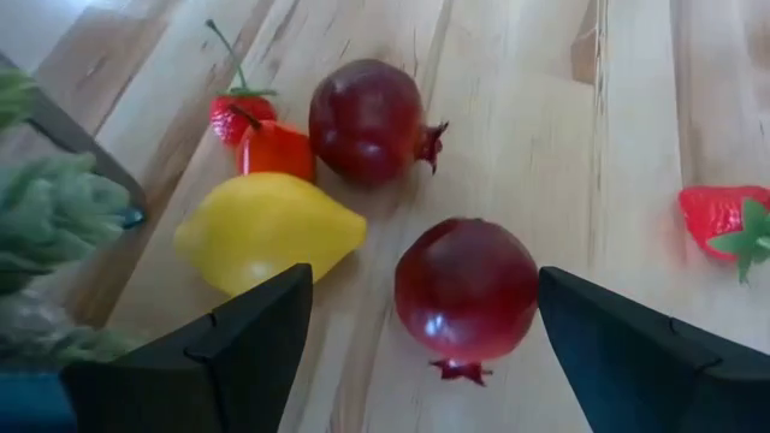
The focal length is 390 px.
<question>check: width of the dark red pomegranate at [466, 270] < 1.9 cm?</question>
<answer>No</answer>
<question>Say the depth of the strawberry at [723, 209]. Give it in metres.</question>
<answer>The depth is 0.162 m.</answer>
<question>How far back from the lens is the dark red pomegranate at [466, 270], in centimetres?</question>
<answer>Estimated at 12.3 cm.</answer>
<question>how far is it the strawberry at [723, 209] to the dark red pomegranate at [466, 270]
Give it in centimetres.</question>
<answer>The distance is about 12.5 cm.</answer>
